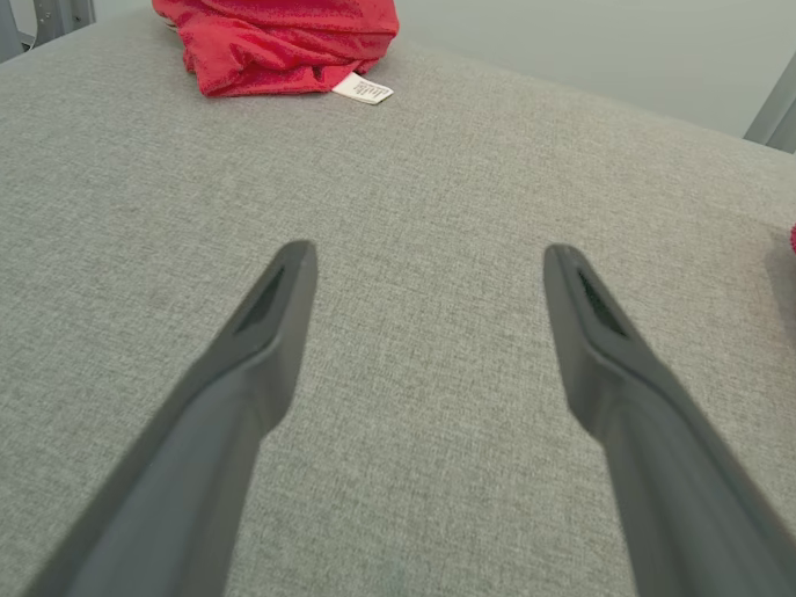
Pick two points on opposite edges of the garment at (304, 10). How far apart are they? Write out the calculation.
Real span ≈ 13.9 cm
Edges: (171, 20), (393, 4)
Apparent span = √((393 − 171)² + (20 − 4)²) = 223 px
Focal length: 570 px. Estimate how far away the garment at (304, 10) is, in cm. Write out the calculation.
Depth = focal length × real span / apparent span = 570 × 13.9 / 223 = 35.5 cm
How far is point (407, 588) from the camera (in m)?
0.156
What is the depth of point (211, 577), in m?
0.063
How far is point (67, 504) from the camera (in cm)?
15.7
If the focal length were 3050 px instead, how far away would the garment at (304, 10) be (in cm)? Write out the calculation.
Depth = focal length × real span / apparent span = 3050 × 13.9 / 223 = 190.1 cm
